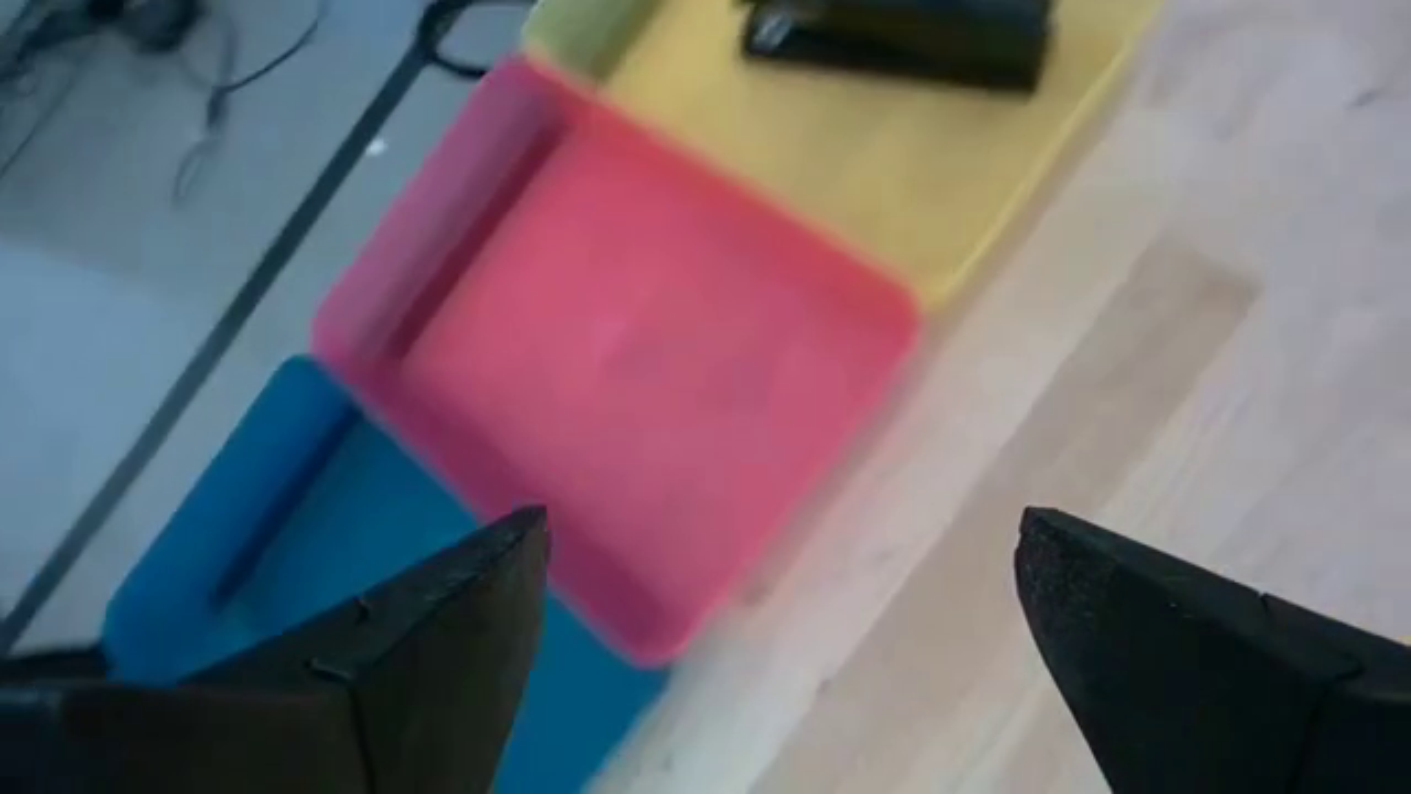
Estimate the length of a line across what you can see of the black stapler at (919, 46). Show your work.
Actual size ≈ 15.2 cm
Opposite edges: (744, 46), (1048, 46)
Size in the image = 1048 - 744 = 304 px
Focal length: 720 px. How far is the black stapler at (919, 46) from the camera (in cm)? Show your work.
Distance = focal length * actual size / size in the image = 720 * 15.2 / 304 = 36.0 cm
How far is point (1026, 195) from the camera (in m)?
0.34
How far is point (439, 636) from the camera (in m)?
0.07
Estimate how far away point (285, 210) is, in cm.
160.5
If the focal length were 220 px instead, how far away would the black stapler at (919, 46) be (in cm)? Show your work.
Distance = focal length * actual size / size in the image = 220 * 15.2 / 304 = 11.0 cm
